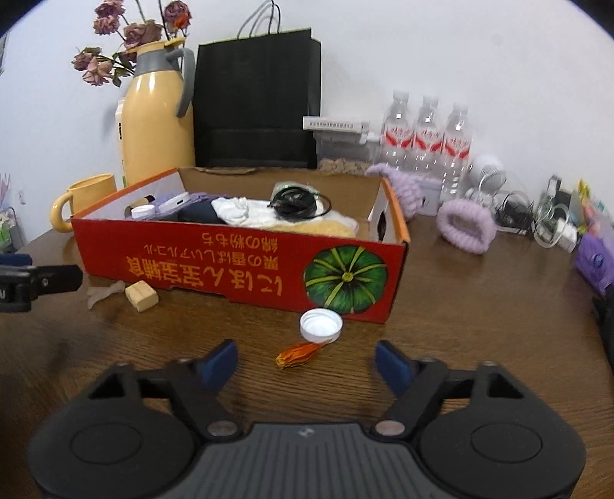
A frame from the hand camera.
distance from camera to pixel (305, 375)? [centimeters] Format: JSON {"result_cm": 17}
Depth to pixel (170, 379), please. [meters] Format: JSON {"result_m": 0.08}
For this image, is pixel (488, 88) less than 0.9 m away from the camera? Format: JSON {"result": true}
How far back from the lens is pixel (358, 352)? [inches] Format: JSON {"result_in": 8}
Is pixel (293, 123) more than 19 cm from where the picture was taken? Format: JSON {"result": true}
